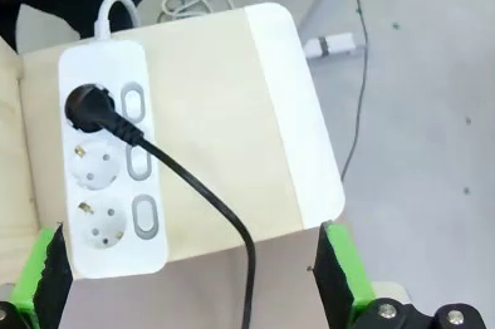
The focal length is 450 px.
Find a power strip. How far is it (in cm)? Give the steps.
Location: (104, 214)
Edge pixels: (96, 42), (122, 275)
Size in the image = √((122 − 96)² + (275 − 42)²) = 234 px
Real size ≈ 18.7 cm
Depth = focal length × real size / size in the image = 450 × 18.7 / 234 = 36.0 cm
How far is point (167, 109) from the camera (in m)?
0.369
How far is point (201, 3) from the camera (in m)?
1.439
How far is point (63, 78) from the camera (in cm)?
34.3
